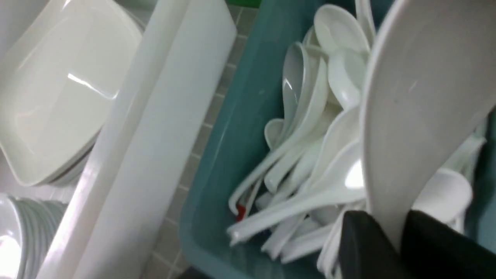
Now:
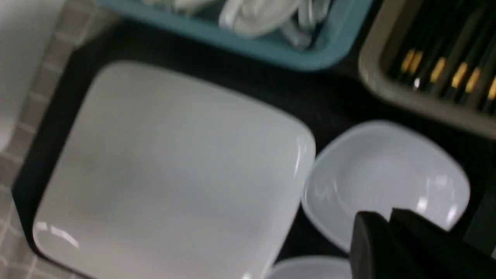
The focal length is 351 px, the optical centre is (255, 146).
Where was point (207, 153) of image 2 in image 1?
out of view
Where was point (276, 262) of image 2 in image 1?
out of view
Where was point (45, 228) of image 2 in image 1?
out of view
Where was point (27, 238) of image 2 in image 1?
out of view
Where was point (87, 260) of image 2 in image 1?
out of view
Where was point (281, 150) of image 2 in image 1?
out of view
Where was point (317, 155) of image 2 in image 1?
out of view
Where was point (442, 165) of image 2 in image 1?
out of view
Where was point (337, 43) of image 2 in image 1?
out of view
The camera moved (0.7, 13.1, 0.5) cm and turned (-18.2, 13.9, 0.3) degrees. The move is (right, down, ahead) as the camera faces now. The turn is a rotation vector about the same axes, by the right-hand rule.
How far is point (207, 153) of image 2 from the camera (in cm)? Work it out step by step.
Same point in image 1: out of view, so can't triangulate
Depth by eye ≈ 34.5 cm
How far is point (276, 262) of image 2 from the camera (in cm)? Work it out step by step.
Same point in image 1: out of view, so can't triangulate
Depth by eye ≈ 33.8 cm
